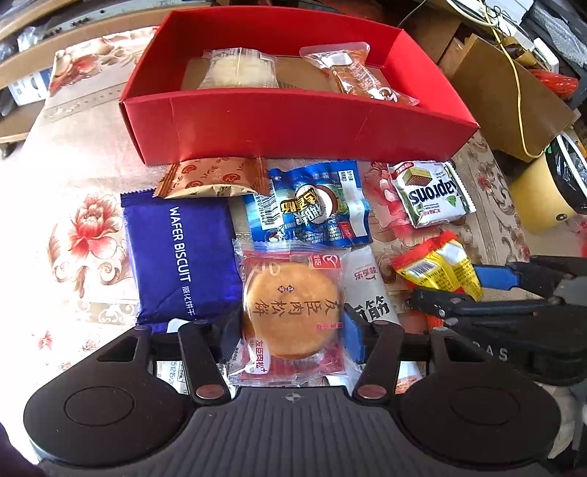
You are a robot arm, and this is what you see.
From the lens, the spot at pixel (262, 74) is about 7.7 inches away.
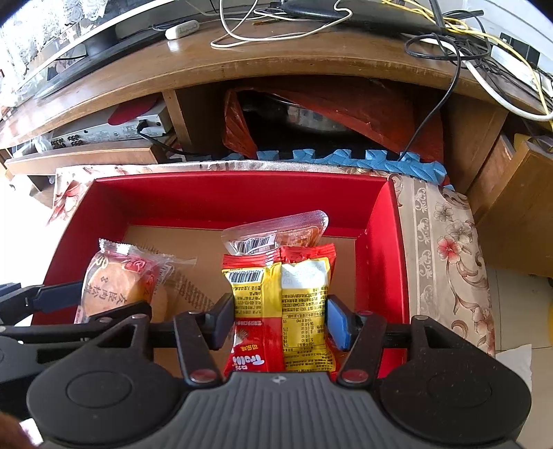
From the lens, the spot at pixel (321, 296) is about 5.3 inches away.
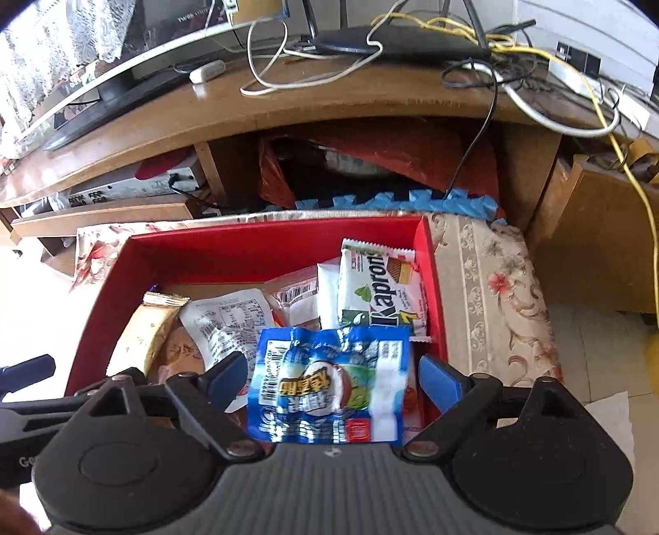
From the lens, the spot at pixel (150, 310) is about 7.9 inches away.
